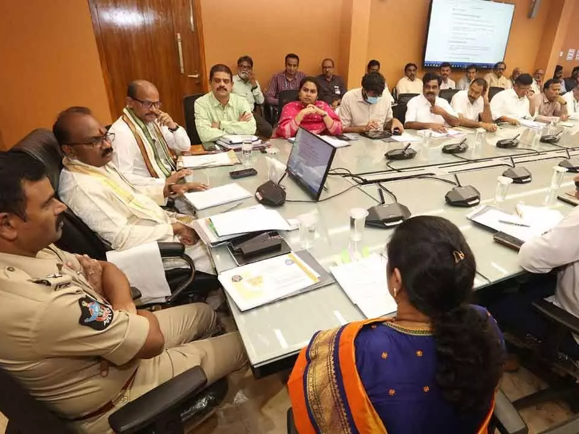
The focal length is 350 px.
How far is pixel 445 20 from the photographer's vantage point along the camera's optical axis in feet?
19.1

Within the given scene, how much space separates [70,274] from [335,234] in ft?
3.06

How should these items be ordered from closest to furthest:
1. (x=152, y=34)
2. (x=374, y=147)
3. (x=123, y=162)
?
1. (x=123, y=162)
2. (x=374, y=147)
3. (x=152, y=34)

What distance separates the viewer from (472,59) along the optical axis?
6.37 meters

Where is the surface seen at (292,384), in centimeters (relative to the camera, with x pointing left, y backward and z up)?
(-1, -84, -40)

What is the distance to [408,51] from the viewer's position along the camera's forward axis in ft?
19.8

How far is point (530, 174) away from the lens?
2135 millimetres

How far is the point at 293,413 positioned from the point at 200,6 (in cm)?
490

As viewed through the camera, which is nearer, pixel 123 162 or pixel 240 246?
pixel 240 246

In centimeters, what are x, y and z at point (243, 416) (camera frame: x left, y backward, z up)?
(20, -159, -88)

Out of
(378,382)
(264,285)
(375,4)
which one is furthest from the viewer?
(375,4)

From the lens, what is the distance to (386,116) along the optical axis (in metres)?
3.70

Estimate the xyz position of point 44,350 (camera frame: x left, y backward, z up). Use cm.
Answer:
(57, -89, -31)

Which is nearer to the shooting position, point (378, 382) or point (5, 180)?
point (378, 382)

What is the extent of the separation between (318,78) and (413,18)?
2.14 m

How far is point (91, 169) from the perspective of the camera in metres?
1.70

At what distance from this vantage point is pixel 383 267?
1274 millimetres

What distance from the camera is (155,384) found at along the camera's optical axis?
1.15 m

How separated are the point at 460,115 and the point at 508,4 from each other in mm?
4261

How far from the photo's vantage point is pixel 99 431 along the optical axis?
104cm

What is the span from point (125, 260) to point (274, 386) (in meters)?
0.90

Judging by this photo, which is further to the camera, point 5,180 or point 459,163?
point 459,163

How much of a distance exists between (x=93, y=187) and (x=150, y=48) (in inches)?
137
